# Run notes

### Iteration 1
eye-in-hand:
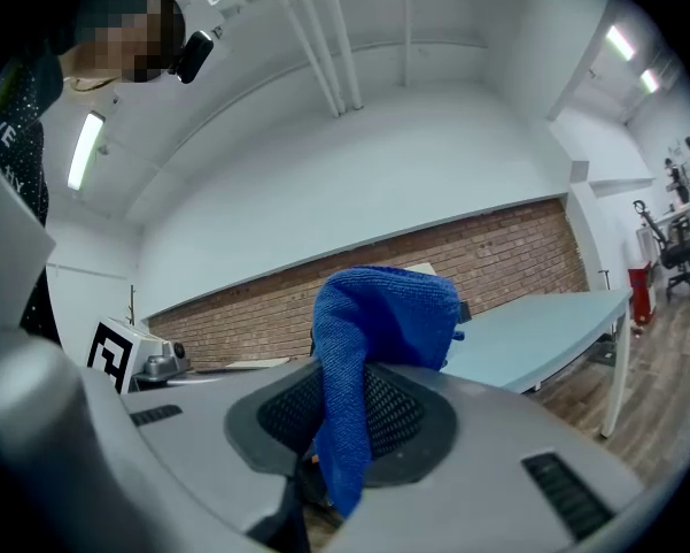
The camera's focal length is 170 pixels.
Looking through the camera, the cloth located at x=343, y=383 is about 0.09 m away.
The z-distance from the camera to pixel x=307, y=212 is 1.26 m.

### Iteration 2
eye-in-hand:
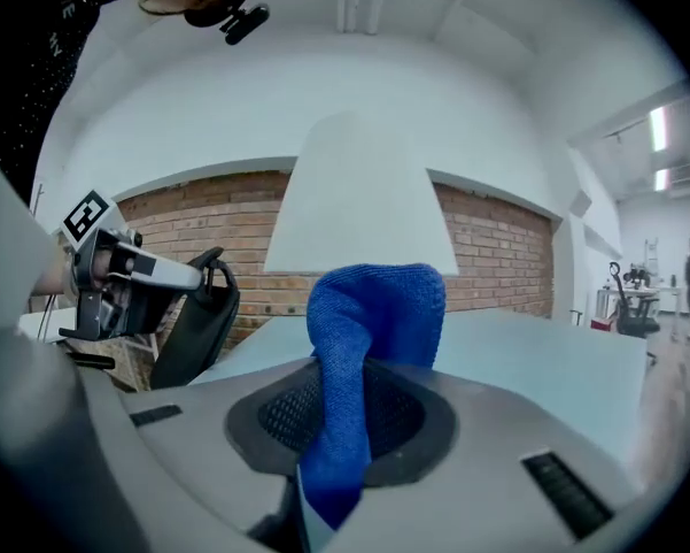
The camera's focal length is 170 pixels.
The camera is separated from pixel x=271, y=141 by 0.61 m.
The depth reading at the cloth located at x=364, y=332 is 0.10 m.
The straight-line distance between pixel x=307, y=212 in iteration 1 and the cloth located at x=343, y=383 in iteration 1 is 1.33 m.
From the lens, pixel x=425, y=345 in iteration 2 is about 0.09 m away.
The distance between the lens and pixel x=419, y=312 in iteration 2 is 0.09 m.
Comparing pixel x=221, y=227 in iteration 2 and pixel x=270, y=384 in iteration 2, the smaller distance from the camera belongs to pixel x=270, y=384 in iteration 2.
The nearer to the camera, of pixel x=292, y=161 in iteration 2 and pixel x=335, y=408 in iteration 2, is pixel x=335, y=408 in iteration 2.
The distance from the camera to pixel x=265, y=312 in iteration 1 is 1.39 m.
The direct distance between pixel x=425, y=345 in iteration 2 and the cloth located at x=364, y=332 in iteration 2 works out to 0.04 m.
